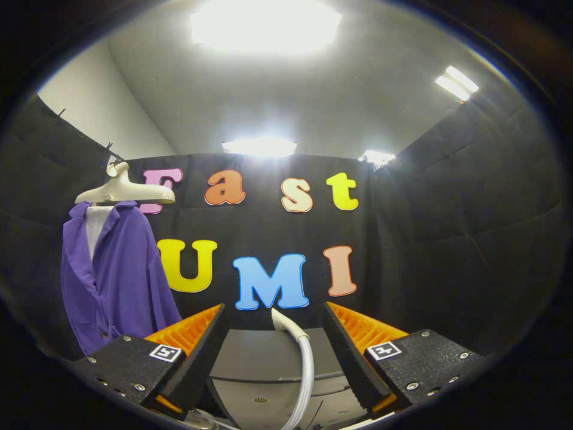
Check whether the distance from the camera to the purple shirt near <116, 280> exceeds 70 centimeters.
(A) No (B) Yes
(A)
Check whether the distance from the camera to the point at <384, 174> exceeds 40 centimeters.
(A) Yes (B) No
(A)
Check whether the distance from the camera to the point at <344, 206> exceeds 50 centimeters.
(A) No (B) Yes
(B)
Check whether the distance from the camera to the point at <319, 343> exceeds 23 centimeters.
(A) Yes (B) No
(A)
